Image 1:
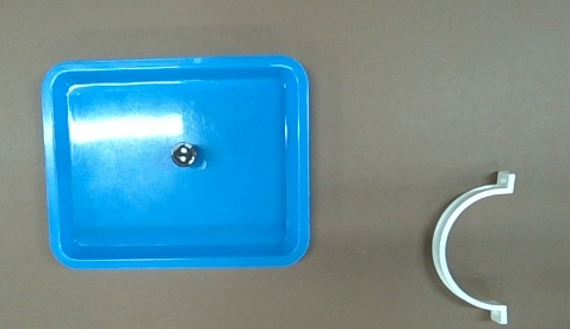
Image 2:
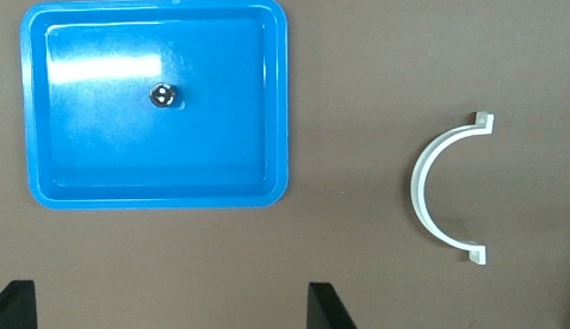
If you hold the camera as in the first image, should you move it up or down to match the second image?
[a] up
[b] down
b

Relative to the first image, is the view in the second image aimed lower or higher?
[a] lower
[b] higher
a

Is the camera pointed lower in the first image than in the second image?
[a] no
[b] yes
a

